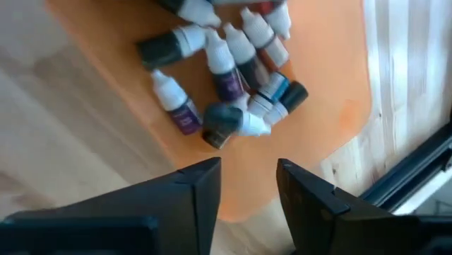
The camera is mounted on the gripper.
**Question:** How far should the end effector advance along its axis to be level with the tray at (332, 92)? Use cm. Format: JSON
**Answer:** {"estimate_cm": 13.2}

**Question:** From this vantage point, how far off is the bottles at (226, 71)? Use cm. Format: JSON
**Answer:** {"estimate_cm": 15.0}

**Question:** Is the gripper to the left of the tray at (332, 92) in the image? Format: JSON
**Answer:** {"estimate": true}

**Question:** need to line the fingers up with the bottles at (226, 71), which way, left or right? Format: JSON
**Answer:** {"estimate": "left"}

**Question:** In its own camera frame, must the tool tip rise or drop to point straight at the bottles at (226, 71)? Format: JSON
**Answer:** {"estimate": "up"}

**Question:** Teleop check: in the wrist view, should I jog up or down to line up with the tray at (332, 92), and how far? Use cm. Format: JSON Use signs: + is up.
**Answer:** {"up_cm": 0.8}

